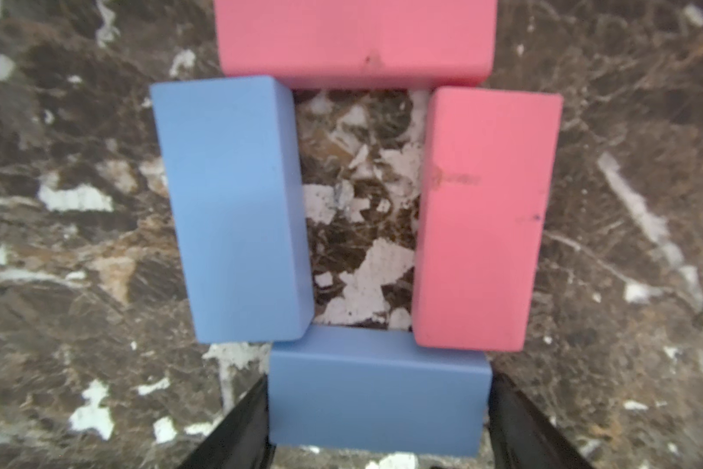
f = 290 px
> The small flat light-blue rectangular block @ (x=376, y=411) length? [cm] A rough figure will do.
About 6 cm.
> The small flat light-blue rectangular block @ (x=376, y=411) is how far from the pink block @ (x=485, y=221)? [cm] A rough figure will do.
About 6 cm.
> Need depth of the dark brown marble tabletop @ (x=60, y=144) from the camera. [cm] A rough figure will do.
About 8 cm.
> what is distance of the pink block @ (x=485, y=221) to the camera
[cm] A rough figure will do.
About 7 cm.
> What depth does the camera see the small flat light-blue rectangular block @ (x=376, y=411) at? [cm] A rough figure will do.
About 8 cm.
